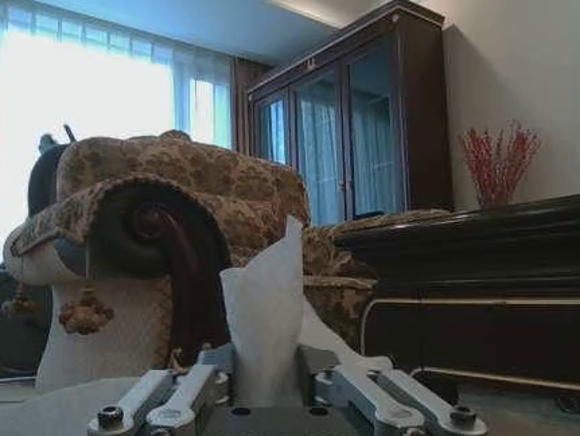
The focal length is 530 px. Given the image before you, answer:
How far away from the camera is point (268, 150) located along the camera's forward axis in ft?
13.980

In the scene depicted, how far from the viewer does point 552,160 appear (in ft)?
9.430

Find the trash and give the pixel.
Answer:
(267, 311)

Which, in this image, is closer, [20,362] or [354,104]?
[20,362]

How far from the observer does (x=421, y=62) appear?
10.761 feet

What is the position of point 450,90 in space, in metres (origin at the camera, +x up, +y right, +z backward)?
(0.781, 0.982, -3.405)

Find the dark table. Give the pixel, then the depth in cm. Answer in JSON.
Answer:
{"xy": [516, 277], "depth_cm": 64.3}

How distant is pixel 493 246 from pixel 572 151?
8.098ft

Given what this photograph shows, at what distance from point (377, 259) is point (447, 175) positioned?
2637 millimetres

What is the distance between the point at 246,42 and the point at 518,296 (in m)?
3.884

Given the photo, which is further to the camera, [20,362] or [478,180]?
[478,180]

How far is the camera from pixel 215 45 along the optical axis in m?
4.244

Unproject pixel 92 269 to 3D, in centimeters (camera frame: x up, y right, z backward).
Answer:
(-10.4, -39.5, -102.7)

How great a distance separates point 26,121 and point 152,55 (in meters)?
1.131

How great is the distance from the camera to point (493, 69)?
3.186 meters

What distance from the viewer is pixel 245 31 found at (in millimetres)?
3997

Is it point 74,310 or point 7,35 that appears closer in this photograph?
point 74,310

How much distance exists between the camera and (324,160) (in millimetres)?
3678

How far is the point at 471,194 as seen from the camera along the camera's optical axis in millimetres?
3235
